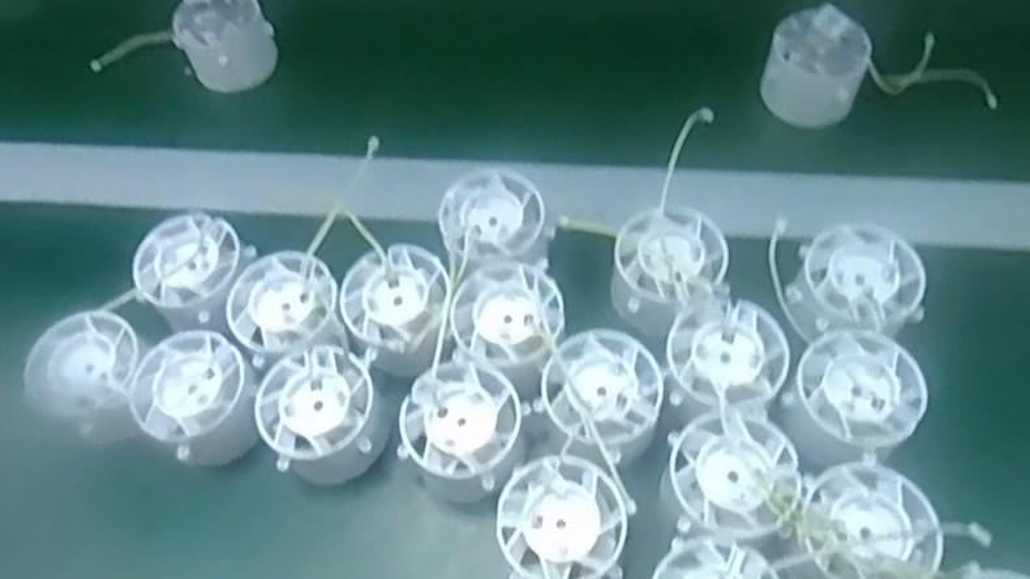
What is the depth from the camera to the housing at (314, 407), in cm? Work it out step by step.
Edges: (323, 344), (323, 486)
Physical size parallel to the image plane ≈ 6.1 cm
Size in the image = 486 - 344 = 142 px
Focal length ≈ 830 px
Depth = focal length · physical size / size in the image = 830 · 6.1 / 142 = 35.7 cm
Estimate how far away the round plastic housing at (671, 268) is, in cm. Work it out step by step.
Edges: (666, 207), (666, 334)
Physical size parallel to the image plane ≈ 5.9 cm
Size in the image = 334 - 207 = 127 px
Depth = focal length · physical size / size in the image = 830 · 5.9 / 127 = 38.6 cm
